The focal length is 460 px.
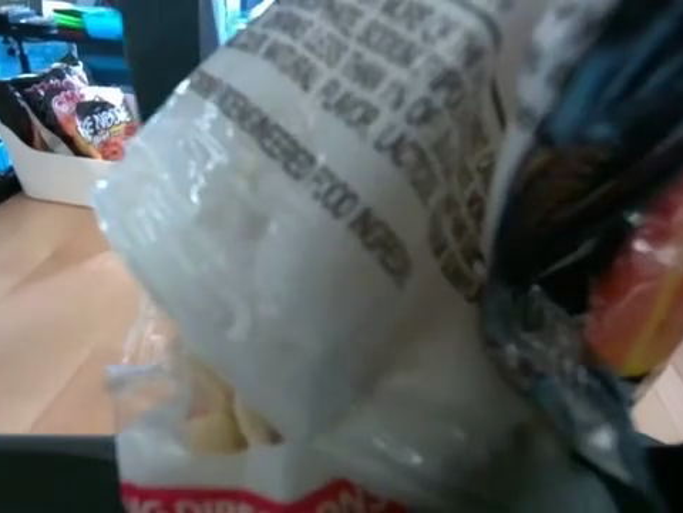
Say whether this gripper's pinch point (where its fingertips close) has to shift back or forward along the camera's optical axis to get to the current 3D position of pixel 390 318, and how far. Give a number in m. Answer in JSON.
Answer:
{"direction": "back", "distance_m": 0.046}

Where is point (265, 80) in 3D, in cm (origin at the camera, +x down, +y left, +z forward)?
(-2.5, 1.1, 6.4)

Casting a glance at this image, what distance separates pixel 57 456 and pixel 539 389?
61 millimetres

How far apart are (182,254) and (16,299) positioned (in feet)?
1.158

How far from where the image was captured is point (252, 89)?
0.210ft

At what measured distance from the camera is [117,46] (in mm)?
1597

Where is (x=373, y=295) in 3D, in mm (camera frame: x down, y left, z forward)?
(5, -4, 62)

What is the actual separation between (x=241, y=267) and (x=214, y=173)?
1.4 cm

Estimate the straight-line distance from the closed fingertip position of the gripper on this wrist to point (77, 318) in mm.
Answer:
292

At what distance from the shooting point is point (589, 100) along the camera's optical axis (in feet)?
0.210

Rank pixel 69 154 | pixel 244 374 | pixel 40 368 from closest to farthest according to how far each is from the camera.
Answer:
pixel 244 374, pixel 40 368, pixel 69 154

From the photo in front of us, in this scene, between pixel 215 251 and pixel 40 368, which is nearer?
pixel 215 251

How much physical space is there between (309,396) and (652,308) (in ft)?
0.171

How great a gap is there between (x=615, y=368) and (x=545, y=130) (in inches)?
1.45

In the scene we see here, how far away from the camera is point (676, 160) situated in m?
0.066

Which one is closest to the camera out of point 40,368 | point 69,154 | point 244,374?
point 244,374

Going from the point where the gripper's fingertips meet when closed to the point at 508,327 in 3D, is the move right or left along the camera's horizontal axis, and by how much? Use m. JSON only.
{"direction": "right", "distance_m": 0.022}

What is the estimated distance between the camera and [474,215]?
0.066 m

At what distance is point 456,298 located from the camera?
0.067 meters

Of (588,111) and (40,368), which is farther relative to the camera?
(40,368)

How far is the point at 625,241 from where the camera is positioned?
0.237 ft

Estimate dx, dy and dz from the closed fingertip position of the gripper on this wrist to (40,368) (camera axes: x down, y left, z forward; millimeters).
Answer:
(52, 197, 172)

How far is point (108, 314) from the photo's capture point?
332mm

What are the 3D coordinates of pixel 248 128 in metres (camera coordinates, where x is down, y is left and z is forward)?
(-0.018, 0.013, 0.063)

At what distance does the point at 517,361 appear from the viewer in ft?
0.225
